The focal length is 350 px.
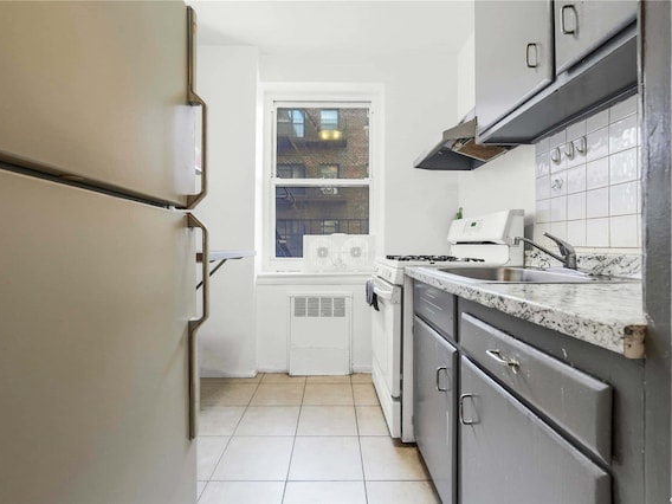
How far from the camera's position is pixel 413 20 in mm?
2400

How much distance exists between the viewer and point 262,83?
2.89 m

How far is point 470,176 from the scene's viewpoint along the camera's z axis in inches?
105

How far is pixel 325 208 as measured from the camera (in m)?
3.12

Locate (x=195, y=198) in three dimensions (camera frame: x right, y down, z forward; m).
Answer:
(-0.43, -0.17, 1.07)

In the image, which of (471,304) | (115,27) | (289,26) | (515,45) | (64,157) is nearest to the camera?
(64,157)

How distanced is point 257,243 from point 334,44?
1.65 metres

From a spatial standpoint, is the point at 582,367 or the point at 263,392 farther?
the point at 263,392

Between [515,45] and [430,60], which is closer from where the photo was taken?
[515,45]

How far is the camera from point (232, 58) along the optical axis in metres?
2.74

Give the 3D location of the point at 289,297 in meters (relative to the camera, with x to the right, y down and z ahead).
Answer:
(-0.38, 0.37, 2.83)

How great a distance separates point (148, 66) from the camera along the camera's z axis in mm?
771

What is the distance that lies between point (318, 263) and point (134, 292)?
225 centimetres

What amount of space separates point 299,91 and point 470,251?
197 cm

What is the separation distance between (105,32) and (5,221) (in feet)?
1.30

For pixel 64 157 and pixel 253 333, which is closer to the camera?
pixel 64 157

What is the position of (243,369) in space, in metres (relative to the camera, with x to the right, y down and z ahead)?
(-0.74, 0.94, 2.77)

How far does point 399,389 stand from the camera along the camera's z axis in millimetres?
1807

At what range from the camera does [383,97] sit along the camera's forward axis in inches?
113

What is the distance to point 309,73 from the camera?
113 inches

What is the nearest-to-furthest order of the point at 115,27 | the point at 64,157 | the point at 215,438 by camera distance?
the point at 64,157 → the point at 115,27 → the point at 215,438

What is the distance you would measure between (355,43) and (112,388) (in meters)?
2.78

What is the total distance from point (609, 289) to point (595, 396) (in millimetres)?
422
